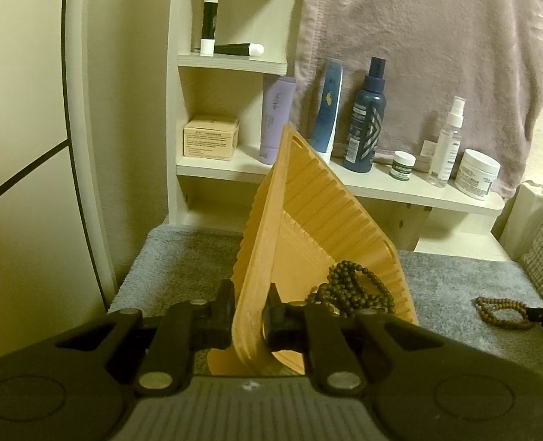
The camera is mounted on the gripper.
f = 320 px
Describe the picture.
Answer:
A black gripper is at a tilted orange ribbed tray holding dark beads, in front of cream shelves with bottles and tubes on a grey-covered surface.
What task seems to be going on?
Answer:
A gripper seems to be holding or moving a tilted orange tray with a string of dark beads in it.
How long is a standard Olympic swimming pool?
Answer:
50 metres.
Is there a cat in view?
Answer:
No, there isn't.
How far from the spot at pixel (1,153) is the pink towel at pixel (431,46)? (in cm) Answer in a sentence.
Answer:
The distance of the pink towel at pixel (431,46) from the spot at pixel (1,153) is about 55.5 cm.
